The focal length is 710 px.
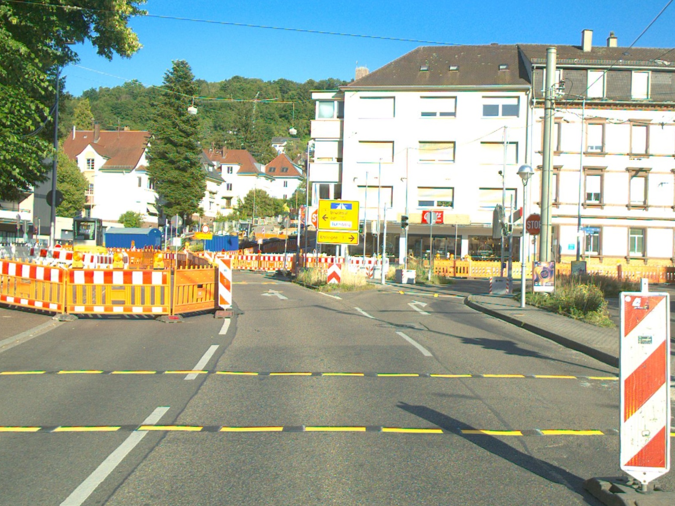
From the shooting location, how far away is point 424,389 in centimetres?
794

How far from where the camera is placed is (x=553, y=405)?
23.3 ft

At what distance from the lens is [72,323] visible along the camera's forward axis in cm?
1474

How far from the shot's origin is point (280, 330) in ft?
44.6

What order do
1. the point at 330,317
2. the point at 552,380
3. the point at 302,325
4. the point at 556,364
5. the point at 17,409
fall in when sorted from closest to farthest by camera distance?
the point at 17,409, the point at 552,380, the point at 556,364, the point at 302,325, the point at 330,317

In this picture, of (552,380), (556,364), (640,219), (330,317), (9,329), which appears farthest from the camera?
(640,219)

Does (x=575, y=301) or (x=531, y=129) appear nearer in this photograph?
(x=575, y=301)

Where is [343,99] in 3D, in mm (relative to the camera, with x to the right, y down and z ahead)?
(432, -10441, 50616)

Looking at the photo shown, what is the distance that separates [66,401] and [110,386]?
0.81 m

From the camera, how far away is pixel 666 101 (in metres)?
46.7

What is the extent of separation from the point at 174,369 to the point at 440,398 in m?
3.53

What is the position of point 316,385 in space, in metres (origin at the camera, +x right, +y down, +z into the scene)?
(-0.24, 1.44, 8.13)

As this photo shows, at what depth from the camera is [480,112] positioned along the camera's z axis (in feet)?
158

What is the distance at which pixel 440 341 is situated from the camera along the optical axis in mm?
12179

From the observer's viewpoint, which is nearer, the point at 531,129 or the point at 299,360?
the point at 299,360

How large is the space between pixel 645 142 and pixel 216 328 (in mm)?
41511

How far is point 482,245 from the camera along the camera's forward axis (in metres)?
49.8

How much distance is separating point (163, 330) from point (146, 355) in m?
3.09

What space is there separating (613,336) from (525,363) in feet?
13.0

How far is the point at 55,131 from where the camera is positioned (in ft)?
83.5

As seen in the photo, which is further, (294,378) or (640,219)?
(640,219)

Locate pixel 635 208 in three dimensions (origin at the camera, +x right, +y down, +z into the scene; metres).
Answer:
(19.96, -2.81, 46.97)

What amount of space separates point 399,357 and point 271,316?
6650 mm
